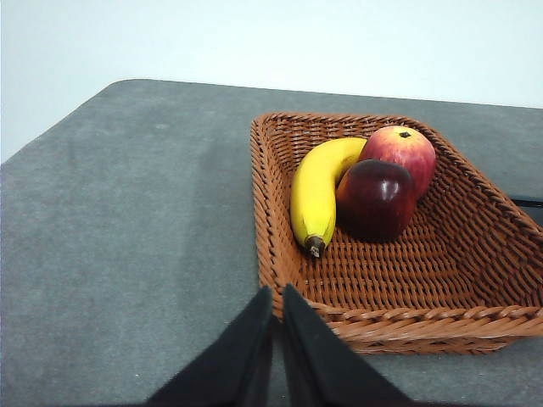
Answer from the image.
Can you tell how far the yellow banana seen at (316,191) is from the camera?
0.321 meters

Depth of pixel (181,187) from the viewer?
0.404 meters

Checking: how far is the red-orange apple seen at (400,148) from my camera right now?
0.342 meters

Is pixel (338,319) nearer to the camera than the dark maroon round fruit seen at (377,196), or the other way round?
pixel (338,319)

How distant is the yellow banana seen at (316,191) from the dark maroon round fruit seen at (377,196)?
0.050 meters

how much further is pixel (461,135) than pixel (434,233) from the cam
0.241 meters

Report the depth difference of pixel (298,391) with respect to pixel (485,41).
-0.576 meters

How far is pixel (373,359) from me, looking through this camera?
0.245 meters

